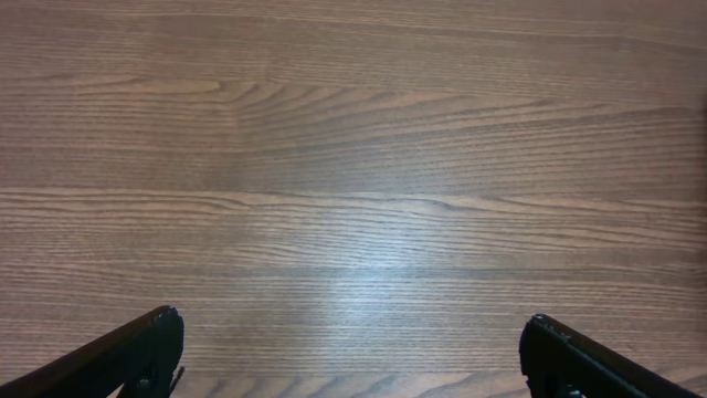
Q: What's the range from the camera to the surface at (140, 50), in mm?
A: 375
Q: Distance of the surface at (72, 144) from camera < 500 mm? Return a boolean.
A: True
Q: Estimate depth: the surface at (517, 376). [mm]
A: 314
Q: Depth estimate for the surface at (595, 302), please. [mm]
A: 342
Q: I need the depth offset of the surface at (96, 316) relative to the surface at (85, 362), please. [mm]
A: 230
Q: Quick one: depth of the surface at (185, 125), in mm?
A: 354
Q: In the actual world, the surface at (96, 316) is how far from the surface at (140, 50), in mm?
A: 268
